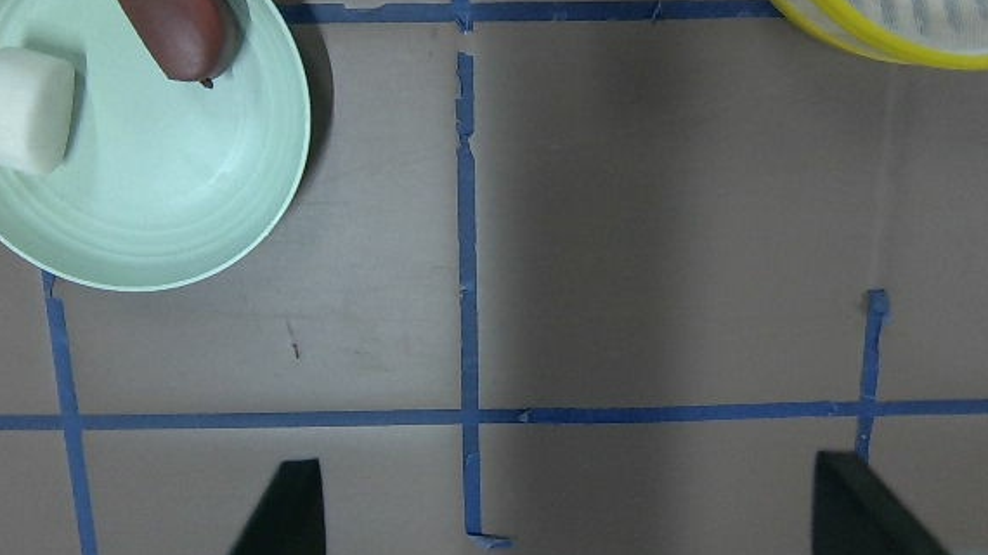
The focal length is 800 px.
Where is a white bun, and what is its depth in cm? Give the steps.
Position in the image: (21, 110)
Edge pixels: (8, 171), (34, 50)
Size in pixels = √((34 - 8)² + (171 - 50)²) = 124 px
True size ≈ 6.4 cm
Distance = focal length × true size / size in pixels = 800 × 6.4 / 124 = 41.3 cm
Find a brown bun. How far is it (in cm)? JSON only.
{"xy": [174, 18], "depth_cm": 39.2}
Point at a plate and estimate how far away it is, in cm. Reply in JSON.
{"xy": [203, 207], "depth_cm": 45.0}
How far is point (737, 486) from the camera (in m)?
0.50
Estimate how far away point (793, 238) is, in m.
0.47
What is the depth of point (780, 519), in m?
0.51
